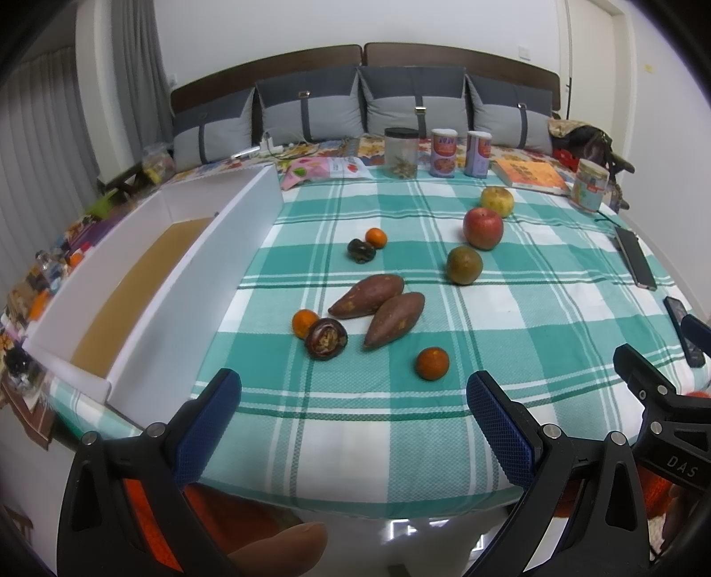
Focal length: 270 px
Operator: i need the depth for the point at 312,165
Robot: 606 millimeters
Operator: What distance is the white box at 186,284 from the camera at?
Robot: 249 millimeters
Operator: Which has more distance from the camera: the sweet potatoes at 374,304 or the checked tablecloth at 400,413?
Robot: the sweet potatoes
